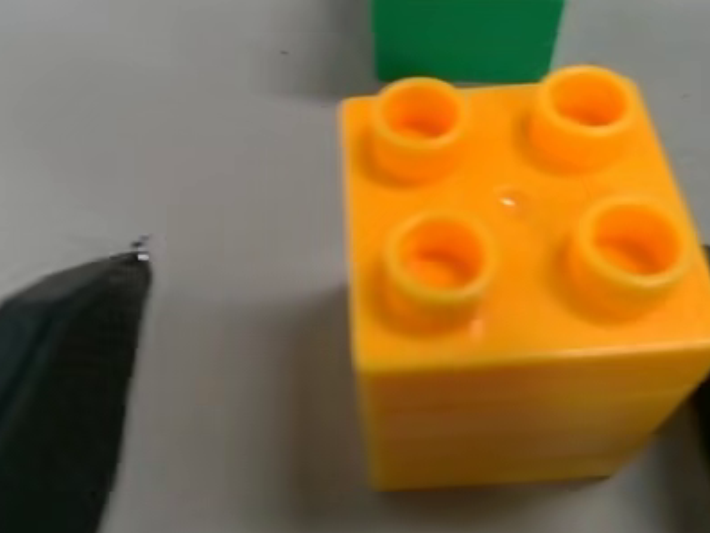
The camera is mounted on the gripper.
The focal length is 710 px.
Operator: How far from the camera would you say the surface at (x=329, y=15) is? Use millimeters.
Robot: about 122 mm
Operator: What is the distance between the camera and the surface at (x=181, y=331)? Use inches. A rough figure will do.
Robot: about 4 in
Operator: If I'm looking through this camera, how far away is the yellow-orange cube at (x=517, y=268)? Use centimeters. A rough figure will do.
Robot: about 7 cm
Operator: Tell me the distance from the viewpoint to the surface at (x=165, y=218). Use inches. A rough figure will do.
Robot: about 4 in
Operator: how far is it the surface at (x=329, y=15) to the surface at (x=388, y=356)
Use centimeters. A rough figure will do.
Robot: about 8 cm
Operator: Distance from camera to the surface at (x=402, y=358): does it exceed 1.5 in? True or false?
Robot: true
